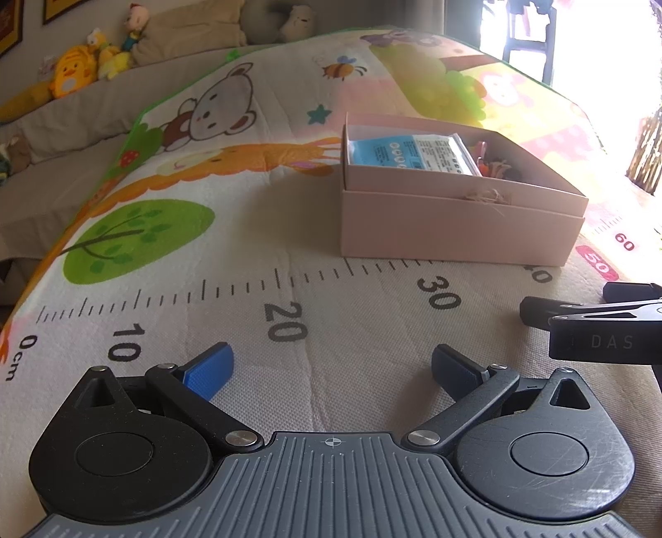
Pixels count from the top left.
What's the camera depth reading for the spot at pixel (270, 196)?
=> ~30 centimeters
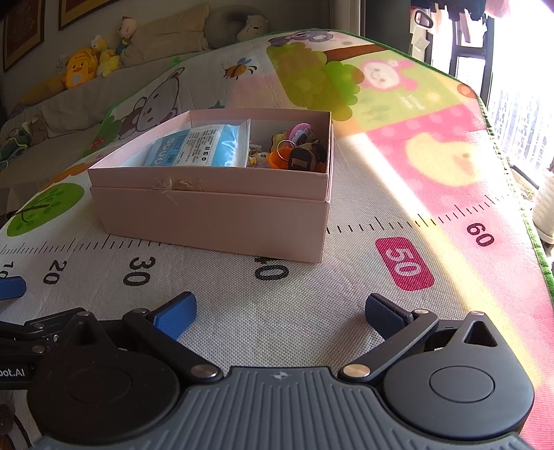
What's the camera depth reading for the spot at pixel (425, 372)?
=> ~5 centimeters
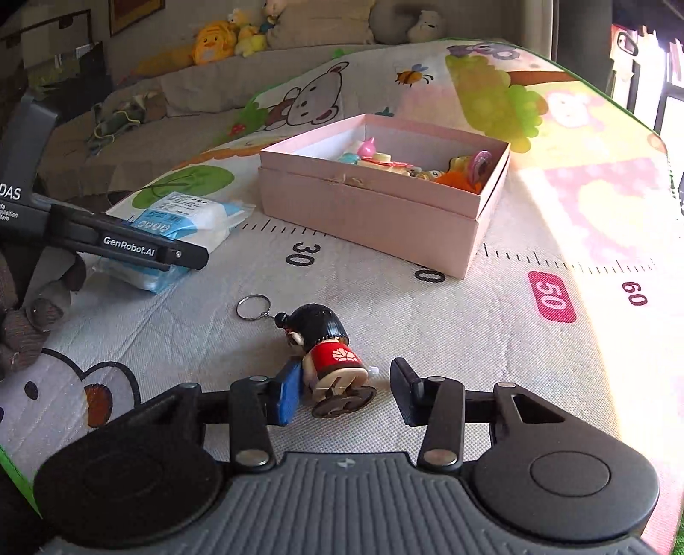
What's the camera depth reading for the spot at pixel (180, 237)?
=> ~22 centimeters
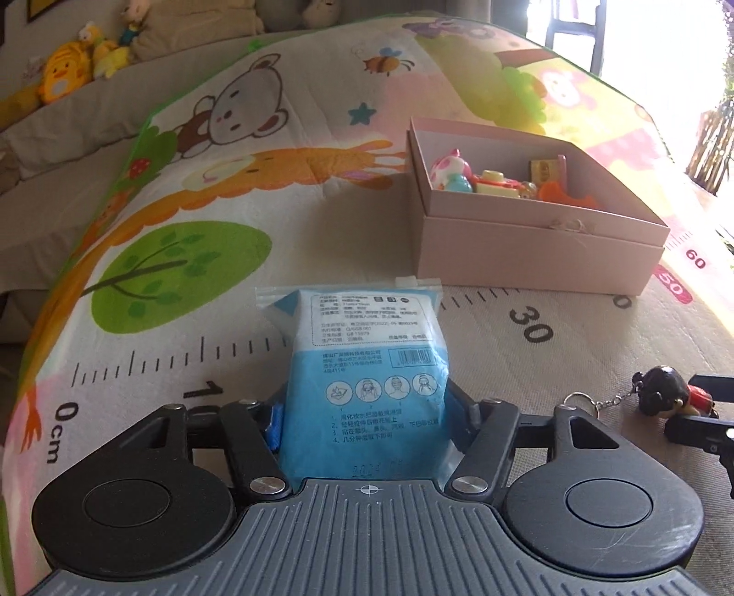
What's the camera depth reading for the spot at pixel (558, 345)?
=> ~19 centimeters
